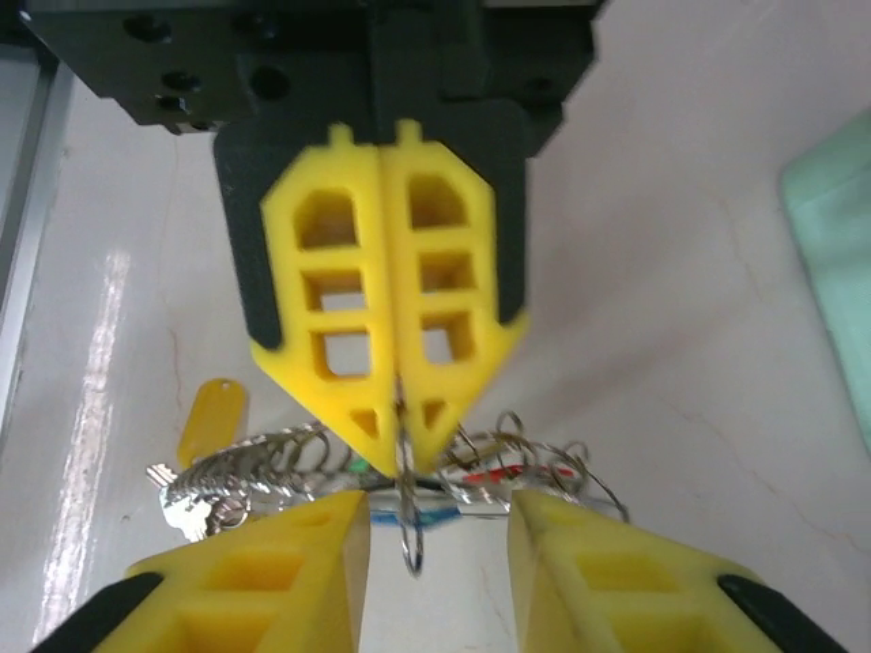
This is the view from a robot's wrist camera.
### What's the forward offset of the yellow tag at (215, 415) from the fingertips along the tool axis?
0.137 metres more.

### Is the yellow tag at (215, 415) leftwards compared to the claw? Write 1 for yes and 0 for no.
1

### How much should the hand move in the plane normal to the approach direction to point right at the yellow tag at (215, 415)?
Go 0.106 metres to the left and 0.079 metres down.

